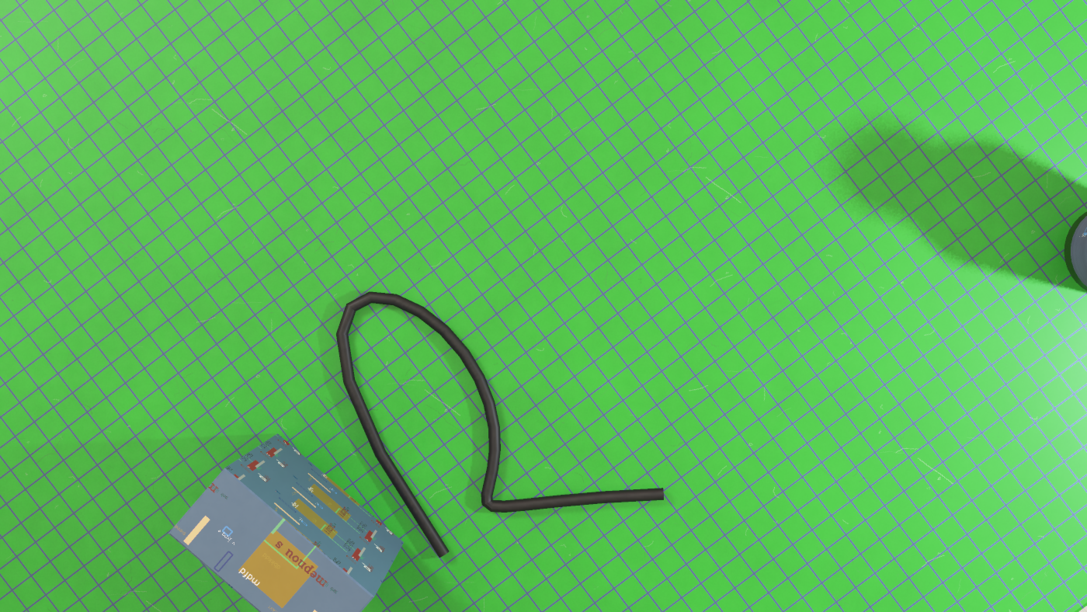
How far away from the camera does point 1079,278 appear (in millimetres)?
1126

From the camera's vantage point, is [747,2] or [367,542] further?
[747,2]

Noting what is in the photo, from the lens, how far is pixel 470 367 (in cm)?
114.0

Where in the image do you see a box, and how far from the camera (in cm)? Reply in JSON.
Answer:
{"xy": [287, 535], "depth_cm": 96.8}

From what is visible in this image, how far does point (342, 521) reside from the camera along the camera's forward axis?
1068 mm

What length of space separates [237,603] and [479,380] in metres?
0.177

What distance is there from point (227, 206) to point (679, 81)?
24.9cm

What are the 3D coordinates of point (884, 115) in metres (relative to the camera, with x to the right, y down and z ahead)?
(0.181, -0.101, 1.141)

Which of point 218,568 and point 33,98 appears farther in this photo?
point 33,98

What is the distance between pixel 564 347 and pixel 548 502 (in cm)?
8.2

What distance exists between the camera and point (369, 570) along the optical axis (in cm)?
101.2

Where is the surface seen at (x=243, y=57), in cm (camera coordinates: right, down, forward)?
(-15.9, -13.2, 114.3)

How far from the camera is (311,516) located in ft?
3.353

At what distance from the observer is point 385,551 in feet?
3.559

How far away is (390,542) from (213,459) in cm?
11.0

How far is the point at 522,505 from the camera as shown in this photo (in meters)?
1.142

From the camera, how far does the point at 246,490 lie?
0.968m

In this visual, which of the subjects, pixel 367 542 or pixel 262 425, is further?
pixel 262 425
